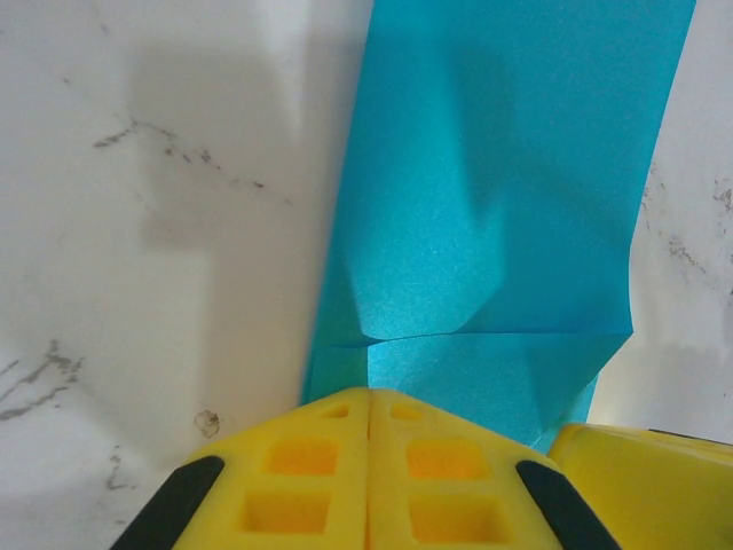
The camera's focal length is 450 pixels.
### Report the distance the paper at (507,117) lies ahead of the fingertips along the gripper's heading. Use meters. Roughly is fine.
around 0.03 meters

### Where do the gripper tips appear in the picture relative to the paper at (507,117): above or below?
below

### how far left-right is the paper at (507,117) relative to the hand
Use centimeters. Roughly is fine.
right 3 centimeters

